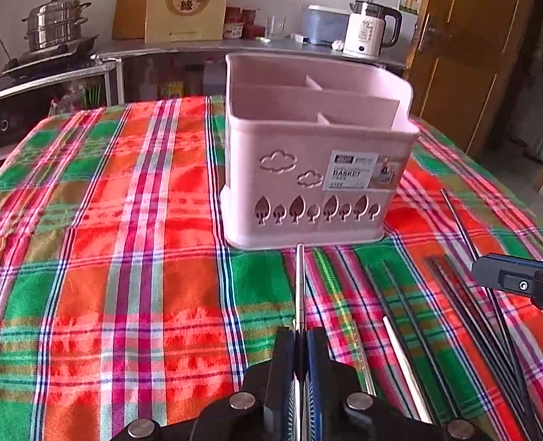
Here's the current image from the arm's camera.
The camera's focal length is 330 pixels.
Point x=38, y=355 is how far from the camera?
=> Its depth is about 16.7 centimeters.
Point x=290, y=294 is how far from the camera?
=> Its depth is about 23.4 centimeters.
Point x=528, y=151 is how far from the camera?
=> Its depth is about 287.3 centimeters.
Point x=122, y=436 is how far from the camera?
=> Its depth is about 6.0 centimeters.
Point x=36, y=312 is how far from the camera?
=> Its depth is about 19.1 centimeters.
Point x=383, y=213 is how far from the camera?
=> Its depth is about 28.1 centimeters.
